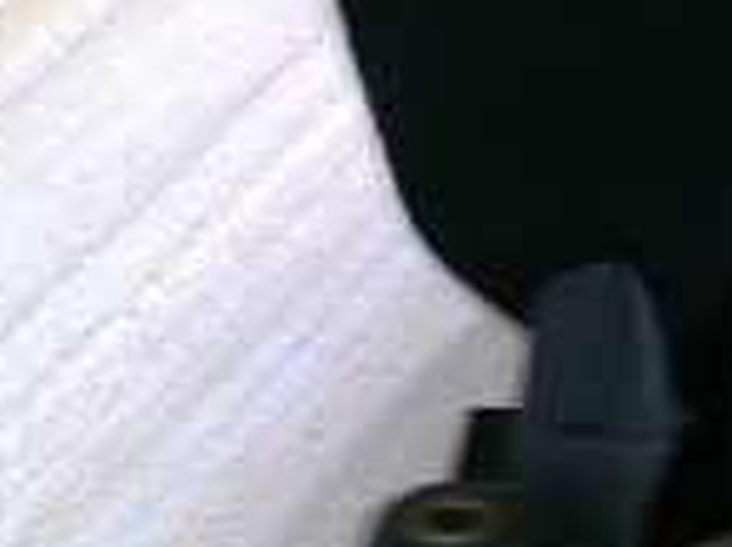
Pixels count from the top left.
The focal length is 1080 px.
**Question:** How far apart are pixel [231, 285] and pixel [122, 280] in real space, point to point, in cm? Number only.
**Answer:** 1.1

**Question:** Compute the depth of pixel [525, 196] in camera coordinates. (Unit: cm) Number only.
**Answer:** 11.5

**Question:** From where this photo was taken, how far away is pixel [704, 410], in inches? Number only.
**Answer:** 3.6

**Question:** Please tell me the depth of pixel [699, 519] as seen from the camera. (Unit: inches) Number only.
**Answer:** 3.6

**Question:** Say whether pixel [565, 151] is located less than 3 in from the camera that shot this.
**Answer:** no

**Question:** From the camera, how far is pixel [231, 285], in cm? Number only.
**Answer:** 12.1

